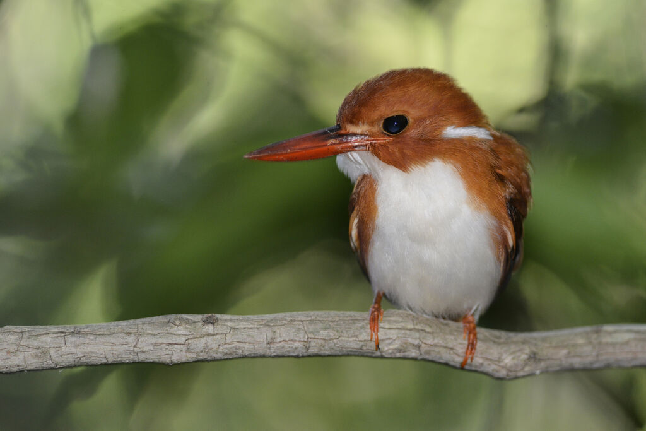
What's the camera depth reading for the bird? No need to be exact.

22 cm

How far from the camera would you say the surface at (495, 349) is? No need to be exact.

24 cm

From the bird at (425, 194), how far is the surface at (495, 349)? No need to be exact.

5 cm

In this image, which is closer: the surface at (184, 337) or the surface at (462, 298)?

the surface at (184, 337)

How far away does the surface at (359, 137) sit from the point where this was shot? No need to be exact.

22 cm

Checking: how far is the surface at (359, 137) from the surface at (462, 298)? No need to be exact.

6 cm

